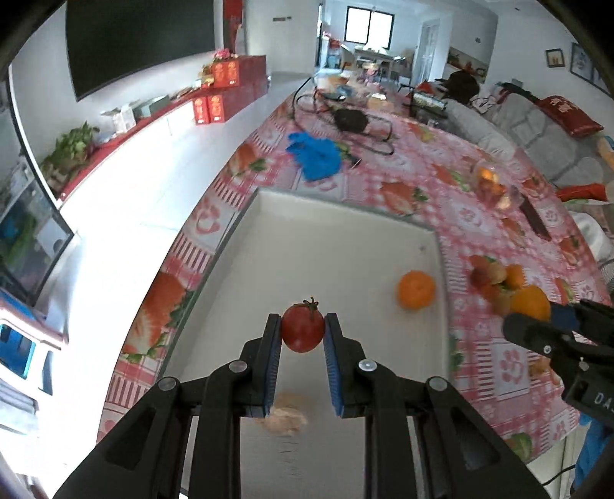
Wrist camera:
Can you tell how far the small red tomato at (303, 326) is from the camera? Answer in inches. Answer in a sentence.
In camera coordinates, the small red tomato at (303, 326) has a depth of 4.3 inches.
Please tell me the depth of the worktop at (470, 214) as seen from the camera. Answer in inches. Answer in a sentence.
From where the picture was taken, the worktop at (470, 214) is about 12.2 inches away.
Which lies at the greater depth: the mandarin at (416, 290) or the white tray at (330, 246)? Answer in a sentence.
Comparing the white tray at (330, 246) and the mandarin at (416, 290), the more distant object is the white tray.
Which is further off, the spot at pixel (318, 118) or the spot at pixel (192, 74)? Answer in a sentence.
As for the spot at pixel (318, 118) and the spot at pixel (192, 74), the farther away is the spot at pixel (192, 74).
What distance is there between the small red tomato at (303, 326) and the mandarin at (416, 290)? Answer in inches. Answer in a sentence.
The small red tomato at (303, 326) and the mandarin at (416, 290) sit about 5.1 inches from each other.
